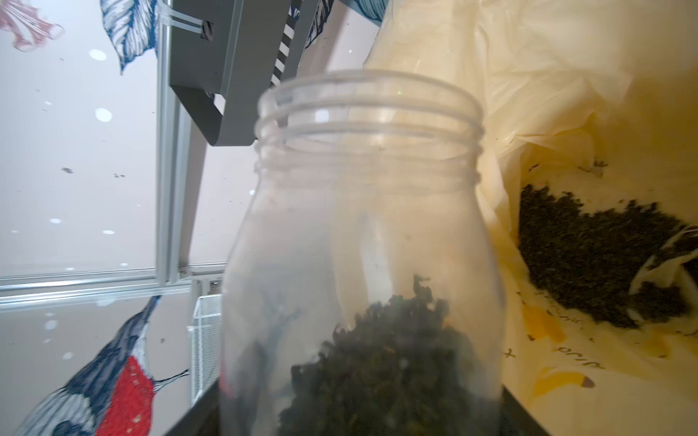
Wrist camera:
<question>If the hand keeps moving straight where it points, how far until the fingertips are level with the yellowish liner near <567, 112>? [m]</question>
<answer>0.198</answer>
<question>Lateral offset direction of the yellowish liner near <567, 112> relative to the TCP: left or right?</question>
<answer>right</answer>
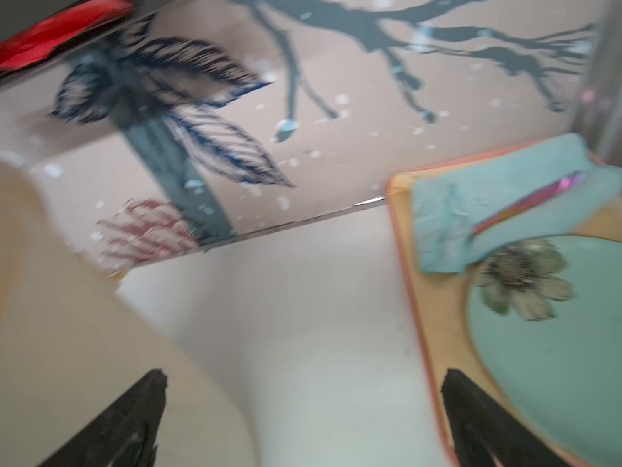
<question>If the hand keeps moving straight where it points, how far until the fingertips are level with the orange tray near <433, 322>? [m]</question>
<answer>0.159</answer>
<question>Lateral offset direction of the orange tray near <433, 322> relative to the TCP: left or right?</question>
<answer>right</answer>
